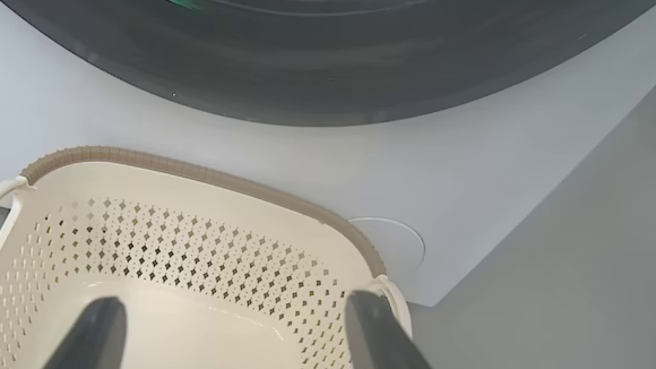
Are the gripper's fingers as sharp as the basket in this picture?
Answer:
No, the fingers look blurry while the basket is clearer.
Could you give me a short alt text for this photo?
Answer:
A cream basket with a perforated side sits in front of a white appliance with a large, dark round door.
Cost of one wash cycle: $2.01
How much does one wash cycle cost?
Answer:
$2.01
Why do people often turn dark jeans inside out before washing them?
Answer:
It helps reduce fading and wear on the outside of the fabric.
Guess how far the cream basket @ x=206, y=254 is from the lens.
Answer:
18.7 in.
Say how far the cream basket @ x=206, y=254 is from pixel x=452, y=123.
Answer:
9.1 in.
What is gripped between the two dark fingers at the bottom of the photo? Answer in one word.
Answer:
Nothing
